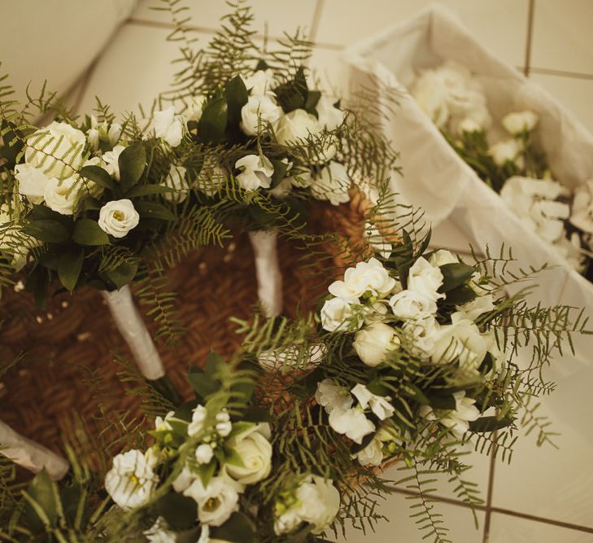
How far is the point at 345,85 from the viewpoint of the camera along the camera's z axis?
45.7 inches

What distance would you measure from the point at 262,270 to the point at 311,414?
11.3 inches

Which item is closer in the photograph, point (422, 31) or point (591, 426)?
point (591, 426)

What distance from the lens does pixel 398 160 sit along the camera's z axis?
39.9 inches

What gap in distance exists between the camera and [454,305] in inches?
22.4

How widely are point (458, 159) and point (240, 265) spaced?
383 millimetres

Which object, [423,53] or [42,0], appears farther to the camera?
[423,53]

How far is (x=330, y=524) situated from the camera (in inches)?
21.7

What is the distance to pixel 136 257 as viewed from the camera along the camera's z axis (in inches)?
25.2

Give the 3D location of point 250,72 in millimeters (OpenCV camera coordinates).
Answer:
(-61, -260, 754)

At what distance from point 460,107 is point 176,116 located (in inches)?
23.2

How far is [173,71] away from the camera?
1.19 meters

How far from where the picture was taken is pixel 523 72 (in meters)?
1.19

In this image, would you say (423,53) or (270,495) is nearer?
(270,495)

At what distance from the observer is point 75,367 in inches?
33.3

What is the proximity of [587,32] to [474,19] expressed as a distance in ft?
0.77

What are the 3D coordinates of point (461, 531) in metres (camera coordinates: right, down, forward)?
(0.21, 0.33, 0.74)

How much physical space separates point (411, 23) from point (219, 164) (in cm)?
57

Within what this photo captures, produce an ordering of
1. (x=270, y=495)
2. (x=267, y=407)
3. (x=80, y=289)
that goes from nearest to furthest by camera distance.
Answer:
(x=270, y=495) < (x=267, y=407) < (x=80, y=289)

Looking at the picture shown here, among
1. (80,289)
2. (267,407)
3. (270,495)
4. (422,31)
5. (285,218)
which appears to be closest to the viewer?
(270,495)

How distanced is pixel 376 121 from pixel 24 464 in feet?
2.41

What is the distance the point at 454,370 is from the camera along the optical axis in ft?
1.64

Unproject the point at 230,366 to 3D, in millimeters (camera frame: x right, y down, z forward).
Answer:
(-50, 72, 438)
